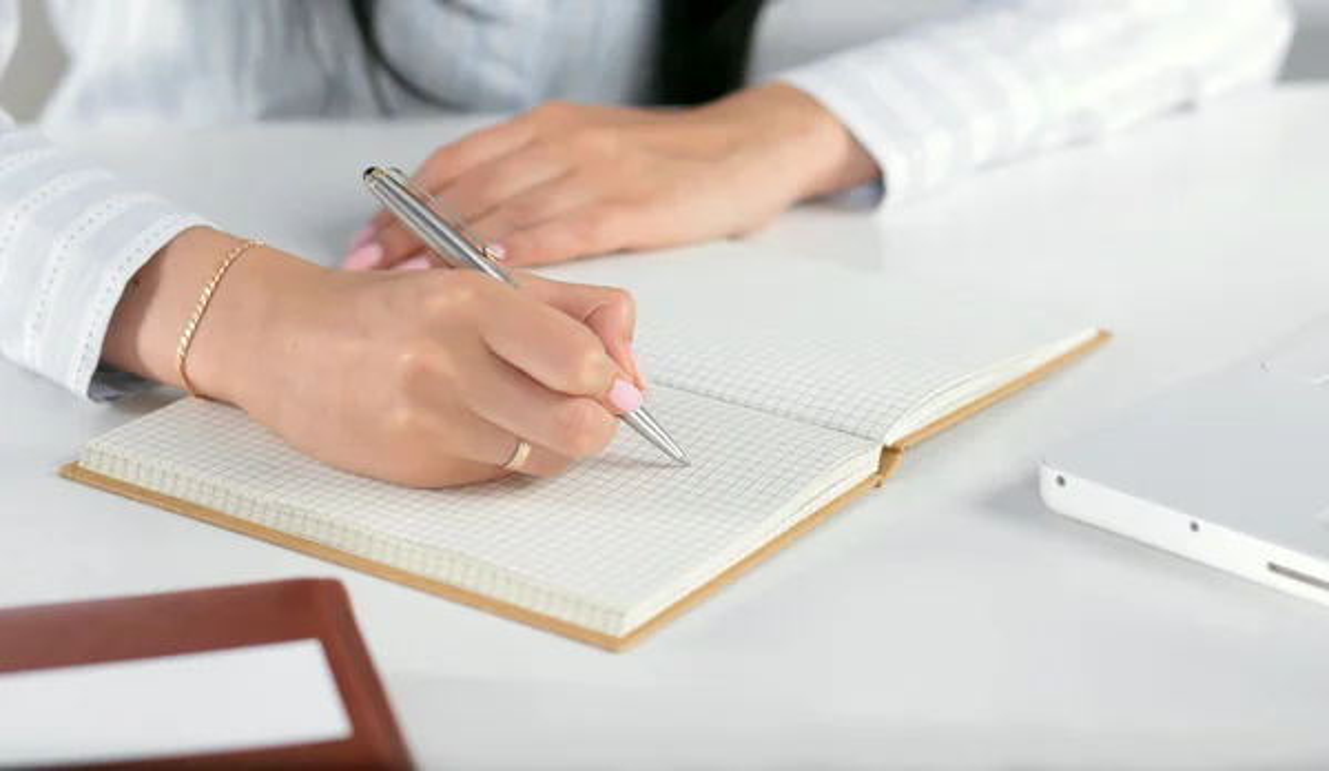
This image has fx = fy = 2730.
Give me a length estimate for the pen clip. 4.1cm
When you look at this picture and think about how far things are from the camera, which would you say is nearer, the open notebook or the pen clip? the open notebook
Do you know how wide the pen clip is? 0.4cm
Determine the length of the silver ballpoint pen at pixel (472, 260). 12.8cm
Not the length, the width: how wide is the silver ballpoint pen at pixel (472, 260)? 0.9cm
